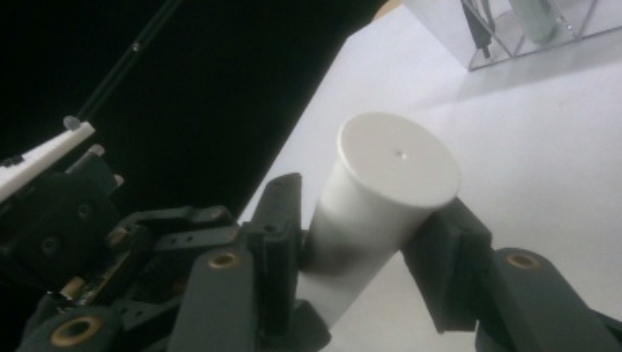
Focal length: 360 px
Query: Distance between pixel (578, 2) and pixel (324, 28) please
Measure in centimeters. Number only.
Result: 123.4
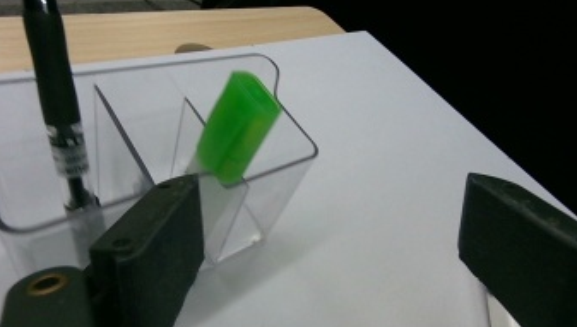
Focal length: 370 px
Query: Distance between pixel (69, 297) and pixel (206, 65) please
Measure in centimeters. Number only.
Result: 13.7
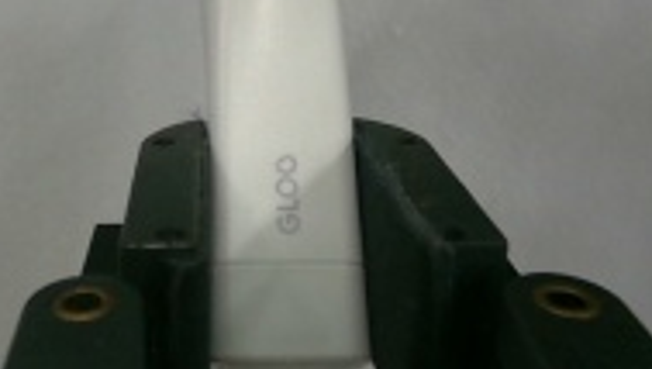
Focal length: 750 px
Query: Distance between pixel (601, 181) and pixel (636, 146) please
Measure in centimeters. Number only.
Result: 2.0
